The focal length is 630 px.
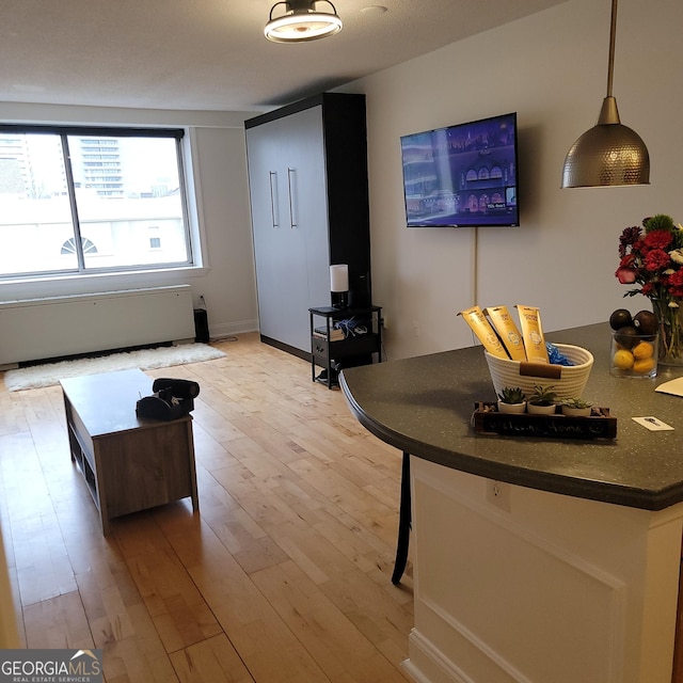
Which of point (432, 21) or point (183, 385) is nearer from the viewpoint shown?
point (183, 385)

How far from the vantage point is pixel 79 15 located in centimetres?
324

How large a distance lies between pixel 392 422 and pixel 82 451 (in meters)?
2.32

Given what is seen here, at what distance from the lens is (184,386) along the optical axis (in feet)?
9.48

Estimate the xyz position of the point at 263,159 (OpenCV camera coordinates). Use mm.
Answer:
(-745, -1729, 5977)

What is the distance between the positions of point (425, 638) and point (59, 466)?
2570 millimetres

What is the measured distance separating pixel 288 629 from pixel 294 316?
3.99m

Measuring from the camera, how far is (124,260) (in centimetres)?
672

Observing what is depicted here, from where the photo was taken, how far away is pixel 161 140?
6711mm

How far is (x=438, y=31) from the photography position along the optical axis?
12.5 ft

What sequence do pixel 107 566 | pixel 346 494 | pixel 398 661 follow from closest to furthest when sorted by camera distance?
pixel 398 661, pixel 107 566, pixel 346 494

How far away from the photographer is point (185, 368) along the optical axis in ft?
19.0

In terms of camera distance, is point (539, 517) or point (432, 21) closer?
point (539, 517)

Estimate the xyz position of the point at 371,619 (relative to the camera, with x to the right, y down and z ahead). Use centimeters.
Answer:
(10, 95, 215)

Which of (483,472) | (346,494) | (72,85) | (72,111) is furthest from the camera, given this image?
(72,111)

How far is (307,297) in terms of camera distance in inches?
220

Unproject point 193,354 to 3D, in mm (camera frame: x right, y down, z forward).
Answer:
(-1458, 132, 6207)

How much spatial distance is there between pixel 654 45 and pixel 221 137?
4.79 m

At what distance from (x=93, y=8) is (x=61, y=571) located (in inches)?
105

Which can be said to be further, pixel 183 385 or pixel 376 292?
pixel 376 292

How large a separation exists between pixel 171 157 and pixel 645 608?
6.58m

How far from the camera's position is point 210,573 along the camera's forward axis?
8.10 feet

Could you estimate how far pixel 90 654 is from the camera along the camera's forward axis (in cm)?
171
